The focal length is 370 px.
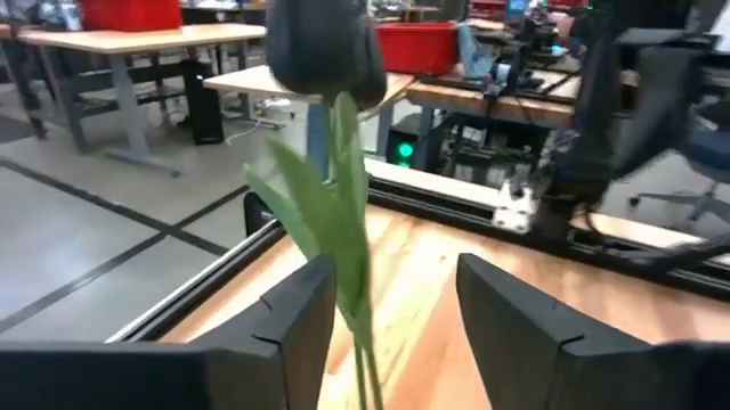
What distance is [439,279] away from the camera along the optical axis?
1.614 feet

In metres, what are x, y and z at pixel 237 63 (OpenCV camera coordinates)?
(-1.191, -1.331, 3.375)

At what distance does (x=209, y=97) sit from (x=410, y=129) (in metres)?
1.785

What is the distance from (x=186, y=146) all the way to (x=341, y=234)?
130.31 inches

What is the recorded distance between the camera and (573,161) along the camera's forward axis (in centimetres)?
48.5

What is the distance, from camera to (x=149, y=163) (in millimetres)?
2756

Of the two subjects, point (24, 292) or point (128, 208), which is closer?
point (24, 292)

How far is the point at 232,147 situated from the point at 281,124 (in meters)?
0.643

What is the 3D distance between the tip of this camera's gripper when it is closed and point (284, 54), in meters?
0.090

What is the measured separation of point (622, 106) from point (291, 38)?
47.4 cm

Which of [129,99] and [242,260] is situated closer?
[242,260]

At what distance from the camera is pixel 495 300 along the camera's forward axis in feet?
0.265

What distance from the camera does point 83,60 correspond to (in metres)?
2.730

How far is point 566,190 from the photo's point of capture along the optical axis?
50.7 centimetres

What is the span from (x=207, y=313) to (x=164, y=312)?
0.043 m

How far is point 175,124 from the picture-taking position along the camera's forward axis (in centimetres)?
348.0

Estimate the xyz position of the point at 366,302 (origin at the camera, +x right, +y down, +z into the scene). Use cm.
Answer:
(0.0, 4.3, 16.9)

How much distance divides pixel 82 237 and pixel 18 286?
38.3 cm

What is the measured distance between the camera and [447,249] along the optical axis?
55.2 centimetres

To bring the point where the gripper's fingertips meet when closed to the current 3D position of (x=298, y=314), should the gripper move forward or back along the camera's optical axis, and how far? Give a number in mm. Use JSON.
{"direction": "back", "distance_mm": 42}

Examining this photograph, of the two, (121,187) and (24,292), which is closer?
(24,292)

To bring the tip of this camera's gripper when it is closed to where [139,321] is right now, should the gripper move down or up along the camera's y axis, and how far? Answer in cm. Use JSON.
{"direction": "down", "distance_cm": 10.0}

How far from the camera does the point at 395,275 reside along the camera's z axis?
49.6cm

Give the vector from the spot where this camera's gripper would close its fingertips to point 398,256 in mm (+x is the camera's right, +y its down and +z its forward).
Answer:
(35, 51, 422)

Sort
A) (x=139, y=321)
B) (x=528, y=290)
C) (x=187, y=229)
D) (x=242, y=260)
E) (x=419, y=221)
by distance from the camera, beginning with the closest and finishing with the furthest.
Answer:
(x=528, y=290), (x=139, y=321), (x=242, y=260), (x=419, y=221), (x=187, y=229)

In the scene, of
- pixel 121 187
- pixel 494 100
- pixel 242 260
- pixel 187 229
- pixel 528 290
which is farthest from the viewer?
pixel 121 187

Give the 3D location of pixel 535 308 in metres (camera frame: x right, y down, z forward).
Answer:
(0.033, 0.019, 0.071)
